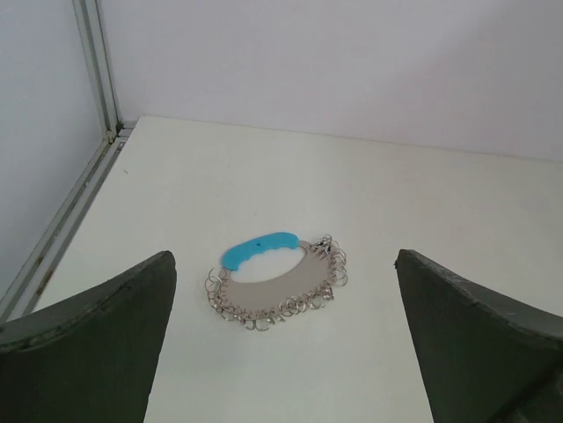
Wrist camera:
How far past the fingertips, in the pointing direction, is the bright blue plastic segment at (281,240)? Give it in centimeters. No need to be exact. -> Around 24 cm
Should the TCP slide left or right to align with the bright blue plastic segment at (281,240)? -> Left
